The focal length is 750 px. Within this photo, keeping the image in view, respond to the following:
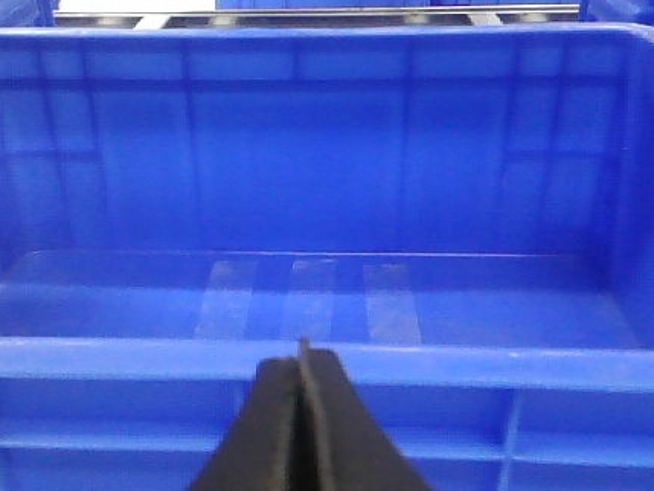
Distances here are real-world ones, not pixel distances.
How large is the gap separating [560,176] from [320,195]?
0.156m

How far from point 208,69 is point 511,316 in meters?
0.243

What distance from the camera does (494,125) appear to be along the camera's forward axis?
1.572 ft

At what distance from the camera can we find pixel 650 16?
564mm

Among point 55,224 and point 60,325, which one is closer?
point 60,325

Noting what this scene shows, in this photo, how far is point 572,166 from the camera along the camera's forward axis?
0.494m

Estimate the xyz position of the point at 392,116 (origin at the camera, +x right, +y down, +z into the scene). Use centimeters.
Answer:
(4.2, -8.2, 47.5)

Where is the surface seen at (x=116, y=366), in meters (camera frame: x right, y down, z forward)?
(-0.052, 0.030, 0.185)

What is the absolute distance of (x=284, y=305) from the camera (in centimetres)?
48.3

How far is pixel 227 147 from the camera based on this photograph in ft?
1.594

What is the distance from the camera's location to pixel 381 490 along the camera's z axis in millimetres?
78

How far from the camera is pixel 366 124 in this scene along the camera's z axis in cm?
47.8

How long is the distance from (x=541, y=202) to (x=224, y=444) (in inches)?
17.72

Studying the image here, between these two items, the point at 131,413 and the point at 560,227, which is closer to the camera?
the point at 131,413

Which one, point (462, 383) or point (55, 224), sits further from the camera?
point (55, 224)

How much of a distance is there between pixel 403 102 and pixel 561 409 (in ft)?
1.000

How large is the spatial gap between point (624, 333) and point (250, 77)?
10.75 inches

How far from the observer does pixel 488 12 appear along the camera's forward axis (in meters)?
1.101

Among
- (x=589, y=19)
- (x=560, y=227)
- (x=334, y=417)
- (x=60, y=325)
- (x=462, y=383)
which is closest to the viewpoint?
(x=334, y=417)

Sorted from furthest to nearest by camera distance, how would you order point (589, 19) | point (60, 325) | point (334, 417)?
point (589, 19), point (60, 325), point (334, 417)

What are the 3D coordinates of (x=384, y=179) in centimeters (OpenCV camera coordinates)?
(3.8, -4.4, 49.8)

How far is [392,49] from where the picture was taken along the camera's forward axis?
1.487 feet

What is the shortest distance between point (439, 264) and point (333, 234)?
0.076m
